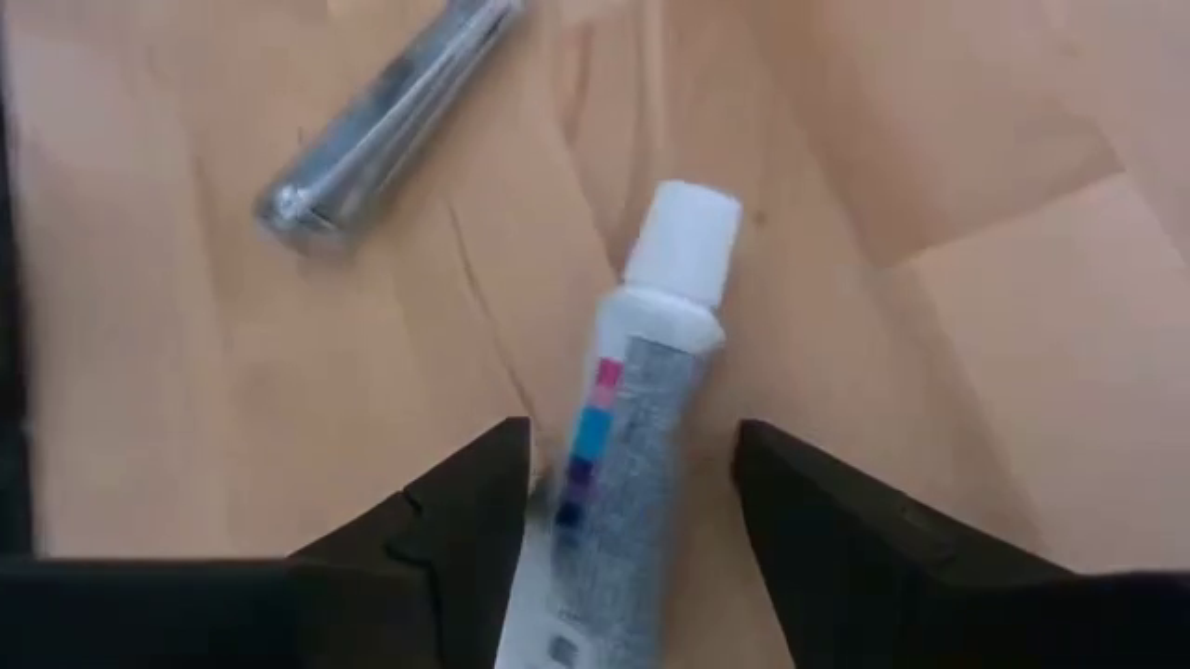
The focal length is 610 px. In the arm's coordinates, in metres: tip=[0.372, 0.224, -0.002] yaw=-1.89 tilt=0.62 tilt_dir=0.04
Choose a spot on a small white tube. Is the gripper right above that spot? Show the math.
Small white tube: at (629, 402)
Where the gripper would land: (648, 439)
Offset right in the picture: about -0.001 m
Offset up in the picture: about 0.005 m
Picture right, in the arm's axes = (cos(yaw), sin(yaw)) = (cos(-1.89), sin(-1.89)) = (-0.314, -0.949)
Picture up, in the arm's axes = (-sin(yaw), cos(yaw)) = (0.949, -0.314)
Move = offset right * picture right + offset up * picture up = -0.001 * (-0.314, -0.949) + 0.005 * (0.949, -0.314) = (0.005, -0.001) m
Target = tip + move = (0.372, 0.224) + (0.005, -0.001) = (0.377, 0.223) m
Length of the move = sqrt(0.005^2 + (-0.001)^2) = 0.005 m
Lined up (within 0.02 m)? 0.005 < 0.02, so yes
